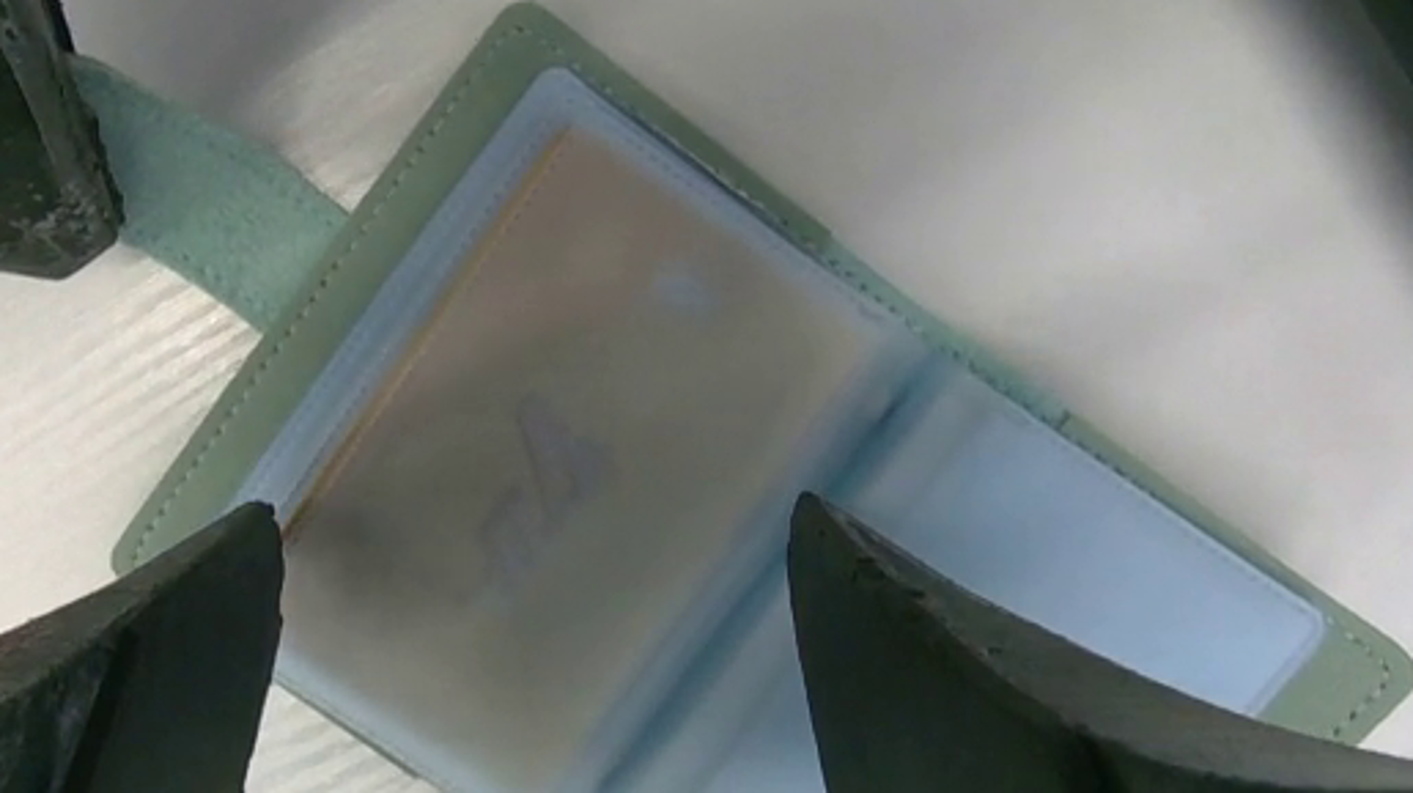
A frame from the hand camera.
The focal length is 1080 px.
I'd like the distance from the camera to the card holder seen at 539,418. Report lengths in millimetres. approximately 154 millimetres
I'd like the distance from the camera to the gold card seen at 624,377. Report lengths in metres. approximately 0.154 metres
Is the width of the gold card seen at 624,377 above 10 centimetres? no
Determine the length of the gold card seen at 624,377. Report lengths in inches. approximately 3.7 inches
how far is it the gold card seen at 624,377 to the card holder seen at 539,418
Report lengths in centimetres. approximately 1.3 centimetres
